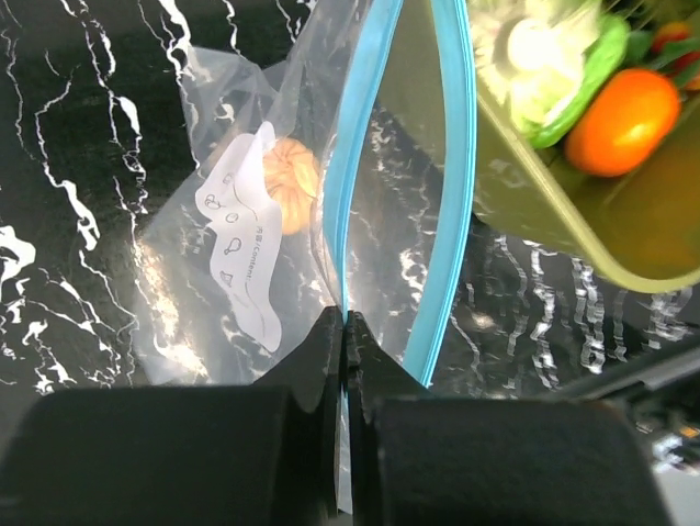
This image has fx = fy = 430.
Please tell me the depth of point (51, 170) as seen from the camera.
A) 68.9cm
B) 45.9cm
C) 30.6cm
C
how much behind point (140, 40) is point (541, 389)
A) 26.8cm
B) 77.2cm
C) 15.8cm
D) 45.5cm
C
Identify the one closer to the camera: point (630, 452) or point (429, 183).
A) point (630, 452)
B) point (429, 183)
A
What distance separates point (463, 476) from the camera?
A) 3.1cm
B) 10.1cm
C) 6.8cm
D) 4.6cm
A
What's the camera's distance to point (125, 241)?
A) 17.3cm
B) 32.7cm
B
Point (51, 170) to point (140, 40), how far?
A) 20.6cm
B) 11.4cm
B
